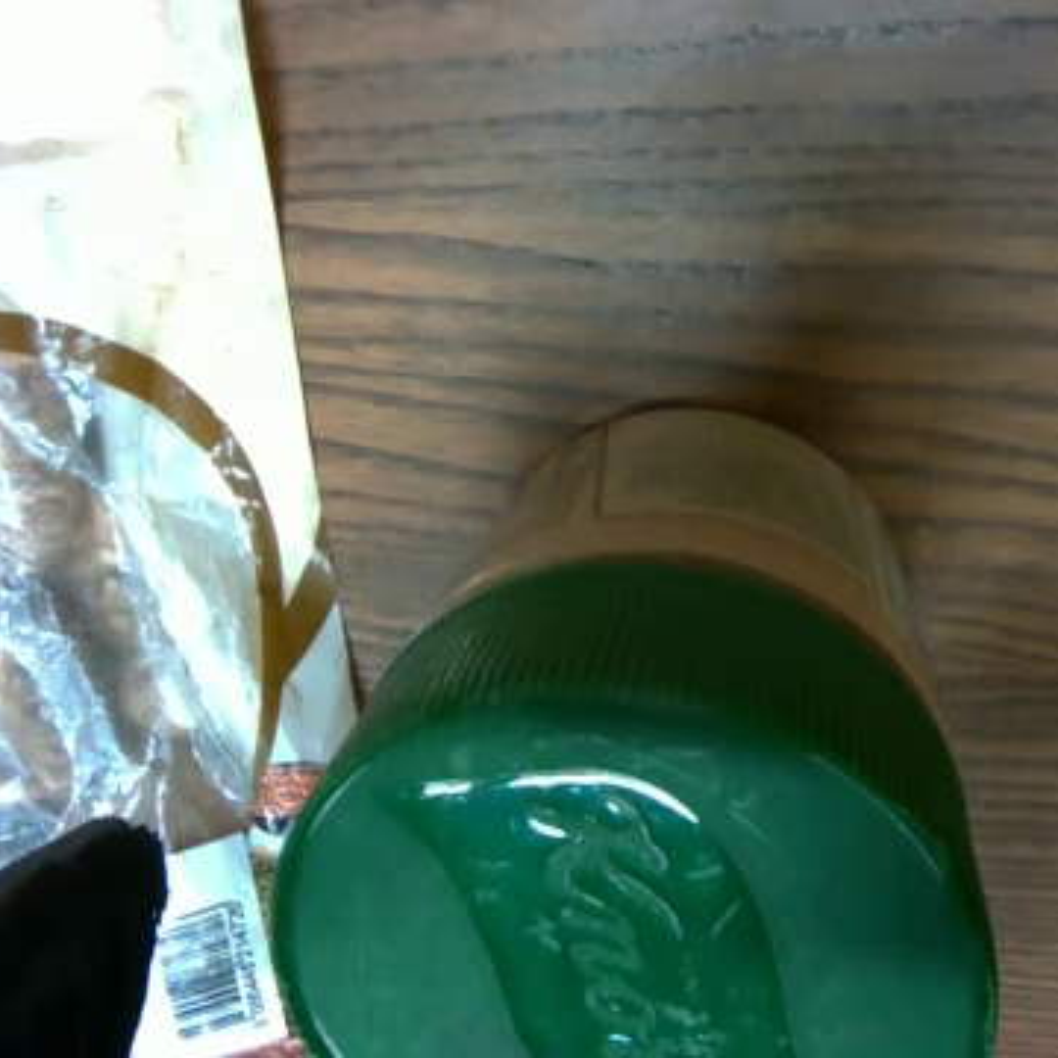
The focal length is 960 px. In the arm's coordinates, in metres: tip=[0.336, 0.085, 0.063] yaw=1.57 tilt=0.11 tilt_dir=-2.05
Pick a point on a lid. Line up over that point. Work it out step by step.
Lid: at (630, 856)
Spot straight below the gripper: (644, 875)
Offset right in the picture ≈ 0.000 m
Offset up in the picture ≈ 0.013 m
Picture right, in the arm's axes = (cos(yaw), sin(yaw)) = (cos(1.57), sin(1.57)) = (0.001, 1.000)
Picture up, in the arm's axes = (-sin(yaw), cos(yaw)) = (-1.000, 0.001)
Move = offset right × picture right + offset up × picture up = 0.000 × (0.001, 1.000) + 0.013 × (-1.000, 0.001) = (-0.013, 0.000) m
New position = tip + move = (0.336, 0.085) + (-0.013, 0.000) = (0.323, 0.085) m
Distance to move = √((-0.013)² + 0.000²) = 0.013 m
Already lined up (within 0.02 m)? 0.013 < 0.02, so yes
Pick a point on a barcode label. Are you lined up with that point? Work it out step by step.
Barcode label: at (201, 956)
Spot straight below the gripper: (644, 875)
Offset right in the picture ≈ -0.084 m
Offset up in the picture ≈ -0.066 m
Picture right, in the arm's axes = (cos(yaw), sin(yaw)) = (cos(1.57), sin(1.57)) = (0.001, 1.000)
Picture up, in the arm's axes = (-sin(yaw), cos(yaw)) = (-1.000, 0.001)
Move = offset right × picture right + offset up × picture up = -0.084 × (0.001, 1.000) + (-0.066) × (-1.000, 0.001) = (0.066, -0.084) m
New position = tip + move = (0.336, 0.085) + (0.066, -0.084) = (0.402, 0.001) m
Distance to move = √(0.066² + (-0.084)²) = 0.107 m
Lined up (within 0.02 m)? 0.107 ≥ 0.02, so no
